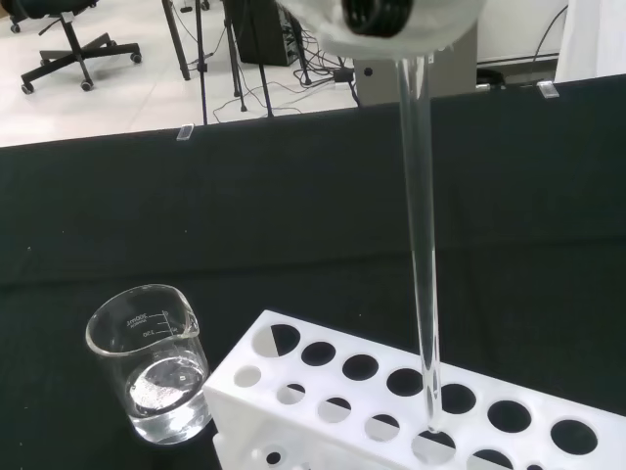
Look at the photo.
Who is nearer to the camera, the rack at x=323, y=406 or point x=51, y=127? Answer in a sentence.
=> The nearer one is the rack at x=323, y=406.
Determine whether point x=367, y=113 is positioned at a distance of less than 30cm from the camera. Return a boolean.
=> false
What's the distance from my viewpoint to point x=37, y=447? Tell me briefly.
=> About 45.1cm from the camera.
